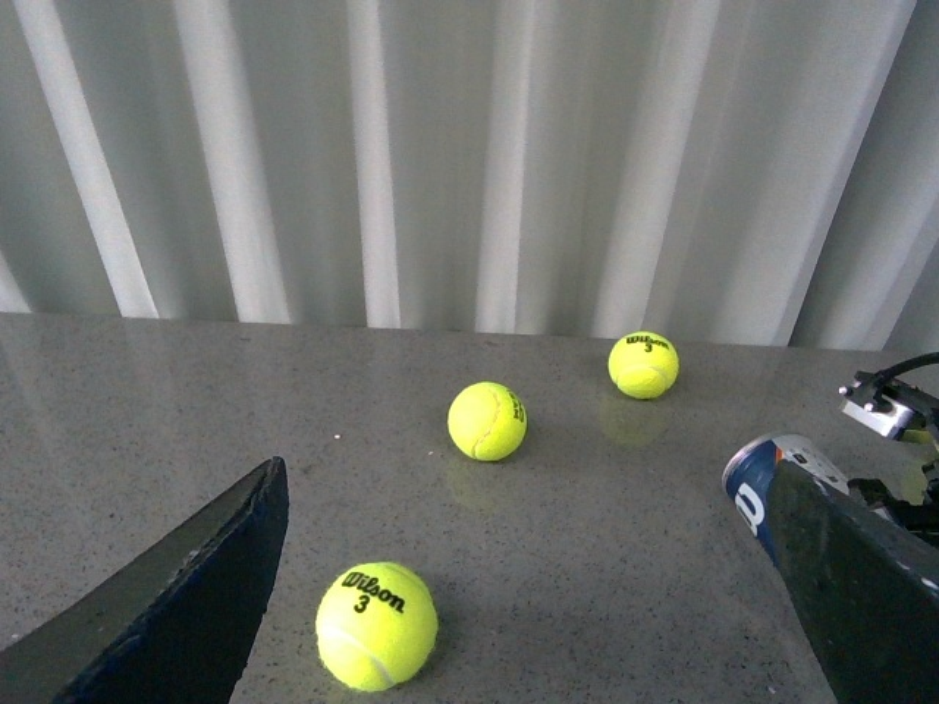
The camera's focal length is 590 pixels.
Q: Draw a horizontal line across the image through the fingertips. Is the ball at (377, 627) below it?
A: Yes.
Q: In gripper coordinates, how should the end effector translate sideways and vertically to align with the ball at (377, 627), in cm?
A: The in-plane displacement from the gripper axis to the ball at (377, 627) amounts to 5.7cm to the left and 20.8cm down.
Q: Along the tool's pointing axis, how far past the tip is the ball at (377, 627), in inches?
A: The gripper's remaining advance to be level with the ball at (377, 627) is 4.7in.
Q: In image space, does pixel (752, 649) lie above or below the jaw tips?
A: Pixel (752, 649) appears below the jaw tips in the camera image.
